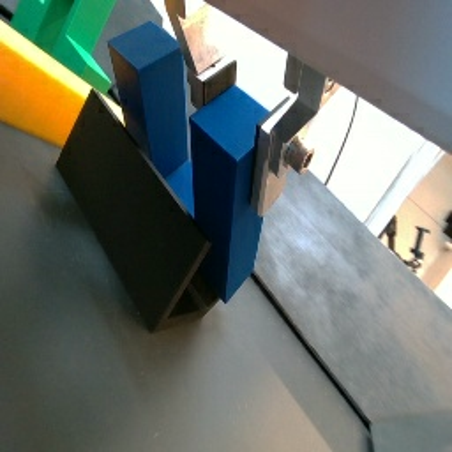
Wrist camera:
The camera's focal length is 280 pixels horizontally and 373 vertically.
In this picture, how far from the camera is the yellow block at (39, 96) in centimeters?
It's about 18.7 cm away.
